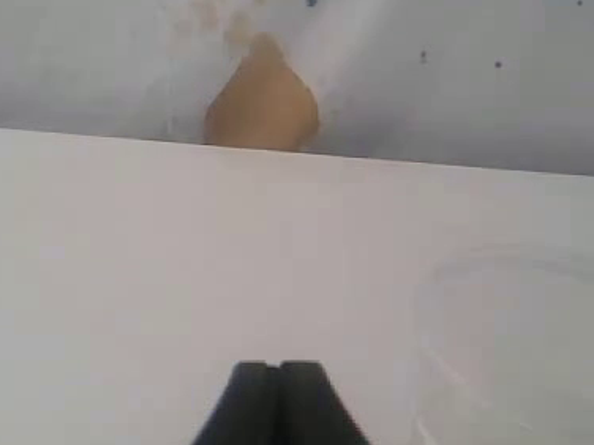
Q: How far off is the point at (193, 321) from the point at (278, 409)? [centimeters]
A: Approximately 38.0 centimeters.
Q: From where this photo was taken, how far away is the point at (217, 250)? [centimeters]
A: Estimated at 55.0 centimeters.
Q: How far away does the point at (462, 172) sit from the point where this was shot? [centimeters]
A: Maybe 70.9 centimeters.
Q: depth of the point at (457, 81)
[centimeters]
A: I'd estimate 74.2 centimeters.
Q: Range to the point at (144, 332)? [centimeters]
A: Estimated at 45.8 centimeters.
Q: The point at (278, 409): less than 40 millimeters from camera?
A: nope
